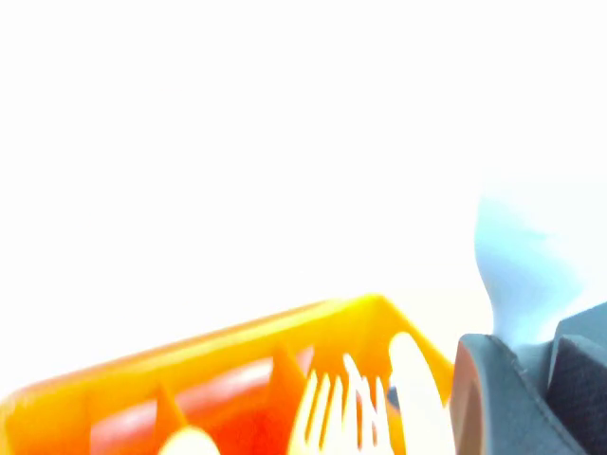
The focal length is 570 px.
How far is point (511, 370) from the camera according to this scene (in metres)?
0.095

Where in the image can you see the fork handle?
[521, 275]

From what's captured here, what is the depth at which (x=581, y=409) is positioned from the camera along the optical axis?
99 mm

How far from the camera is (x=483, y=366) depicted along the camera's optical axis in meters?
0.096

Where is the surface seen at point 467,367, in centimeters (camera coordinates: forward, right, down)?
(10.2, 3.0, 2.3)

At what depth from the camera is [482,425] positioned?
0.081 m

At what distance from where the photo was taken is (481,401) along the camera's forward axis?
0.087 meters

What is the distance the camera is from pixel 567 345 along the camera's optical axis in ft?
0.351

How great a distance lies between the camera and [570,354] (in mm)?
104

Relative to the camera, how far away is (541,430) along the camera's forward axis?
78mm

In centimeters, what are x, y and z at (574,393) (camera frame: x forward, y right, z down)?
(10.2, 4.8, 2.8)
